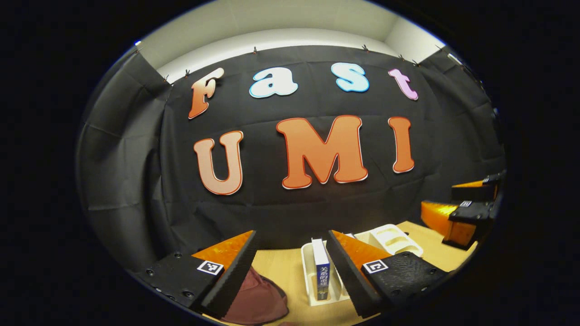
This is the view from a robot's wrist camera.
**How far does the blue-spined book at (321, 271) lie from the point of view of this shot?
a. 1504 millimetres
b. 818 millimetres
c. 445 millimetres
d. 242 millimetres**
d.

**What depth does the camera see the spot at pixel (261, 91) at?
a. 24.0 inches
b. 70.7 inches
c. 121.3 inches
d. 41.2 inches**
a.

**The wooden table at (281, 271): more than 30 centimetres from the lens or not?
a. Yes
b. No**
a.

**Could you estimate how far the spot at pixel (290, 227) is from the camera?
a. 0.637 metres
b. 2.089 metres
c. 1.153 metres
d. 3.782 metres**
a.

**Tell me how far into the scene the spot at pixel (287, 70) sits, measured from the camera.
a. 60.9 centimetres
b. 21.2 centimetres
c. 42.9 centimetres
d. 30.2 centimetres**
a.

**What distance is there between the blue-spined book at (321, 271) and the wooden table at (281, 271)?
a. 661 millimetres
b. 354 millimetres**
b.

